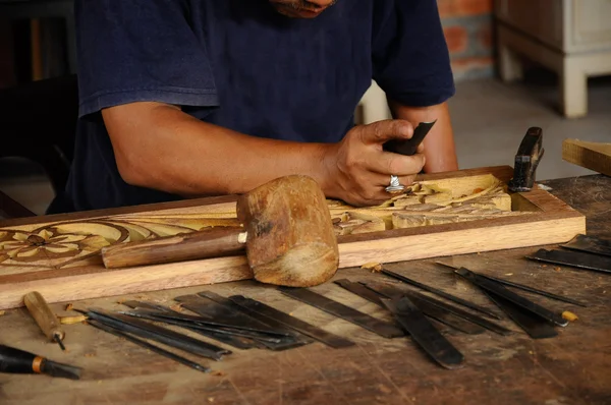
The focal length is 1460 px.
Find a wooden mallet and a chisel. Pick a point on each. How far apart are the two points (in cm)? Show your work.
Wooden mallet: at (263, 236), depth ≈ 154.1 cm
Chisel: at (45, 317), depth ≈ 149.4 cm
Gap across the image ≈ 23.7 cm
Depth gap = 154.1 - 149.4 = 4.7 cm
Straight-line distance = sqrt(gap across the image^2 + depth gap^2) = sqrt(23.7^2 + 4.7^2) = 24.2 cm
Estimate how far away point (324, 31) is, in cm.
200.0
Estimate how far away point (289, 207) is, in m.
1.54
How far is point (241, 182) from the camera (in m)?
1.80
